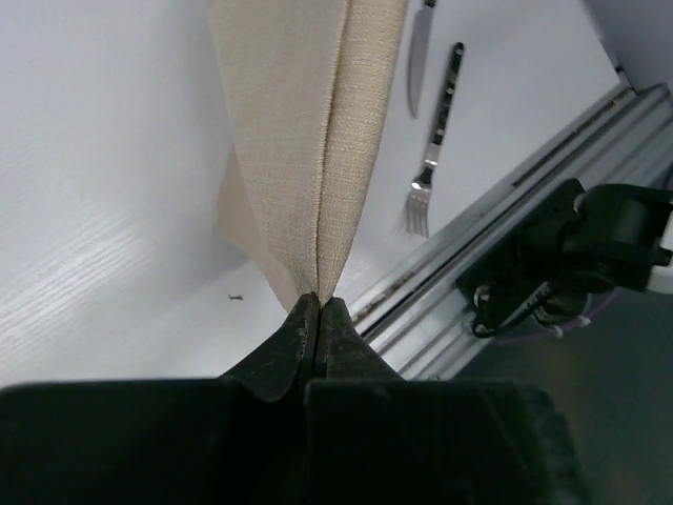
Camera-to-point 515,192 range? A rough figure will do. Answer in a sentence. The camera depth at point 515,192 is 47 centimeters.
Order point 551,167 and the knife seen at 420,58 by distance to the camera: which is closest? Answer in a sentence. In the comparison between point 551,167 and the knife seen at 420,58, the closer to the camera is the knife seen at 420,58.
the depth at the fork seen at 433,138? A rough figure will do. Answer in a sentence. From the lens, the fork seen at 433,138 is about 42 centimeters away.
